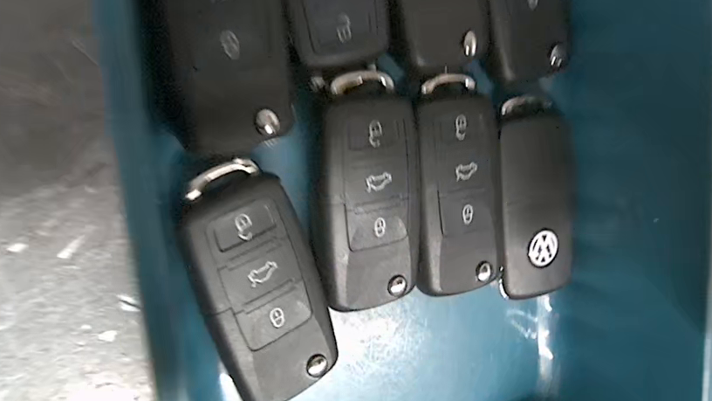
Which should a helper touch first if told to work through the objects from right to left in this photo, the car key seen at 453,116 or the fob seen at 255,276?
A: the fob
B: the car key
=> B
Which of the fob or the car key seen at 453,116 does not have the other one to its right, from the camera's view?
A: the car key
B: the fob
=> A
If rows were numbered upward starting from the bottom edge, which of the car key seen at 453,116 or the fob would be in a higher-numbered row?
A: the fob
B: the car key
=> B
